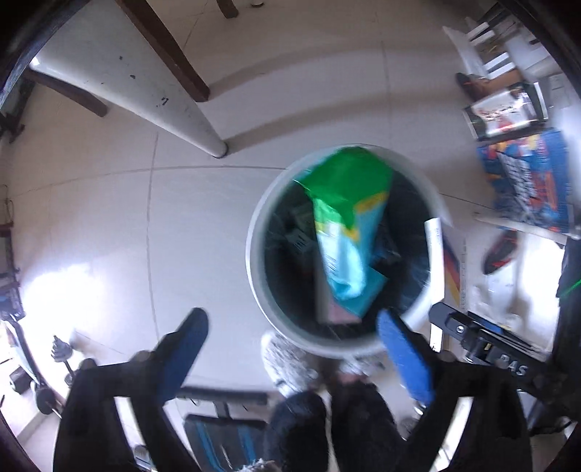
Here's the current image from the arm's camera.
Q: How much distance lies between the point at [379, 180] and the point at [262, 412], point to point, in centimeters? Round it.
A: Around 70 cm, point to point.
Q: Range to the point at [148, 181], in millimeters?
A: Its depth is about 461 mm.
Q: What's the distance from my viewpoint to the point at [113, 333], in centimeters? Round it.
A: Looks like 52 cm.
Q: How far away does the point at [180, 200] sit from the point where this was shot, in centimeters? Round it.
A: That's 47 cm.
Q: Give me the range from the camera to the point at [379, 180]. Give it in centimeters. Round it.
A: About 19 cm.
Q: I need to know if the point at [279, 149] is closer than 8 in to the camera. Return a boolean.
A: false
